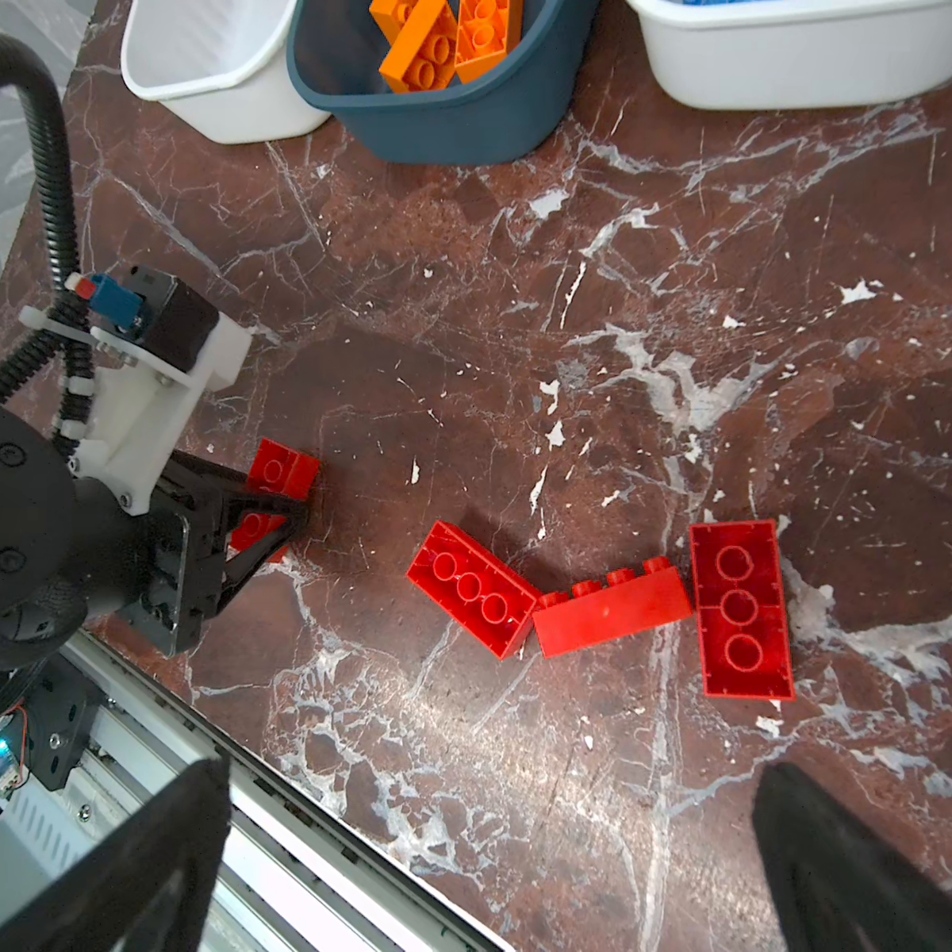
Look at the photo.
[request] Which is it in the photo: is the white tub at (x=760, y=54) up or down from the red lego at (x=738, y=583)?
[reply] up
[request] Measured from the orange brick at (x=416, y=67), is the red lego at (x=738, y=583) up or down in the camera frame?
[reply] down
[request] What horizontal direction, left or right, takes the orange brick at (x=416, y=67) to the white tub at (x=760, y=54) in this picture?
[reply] right
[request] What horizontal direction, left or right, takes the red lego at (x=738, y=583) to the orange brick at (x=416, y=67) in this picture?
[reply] left
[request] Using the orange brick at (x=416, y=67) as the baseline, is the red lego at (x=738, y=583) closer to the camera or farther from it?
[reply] closer
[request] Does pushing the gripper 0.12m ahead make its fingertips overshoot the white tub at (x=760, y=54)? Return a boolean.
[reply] false
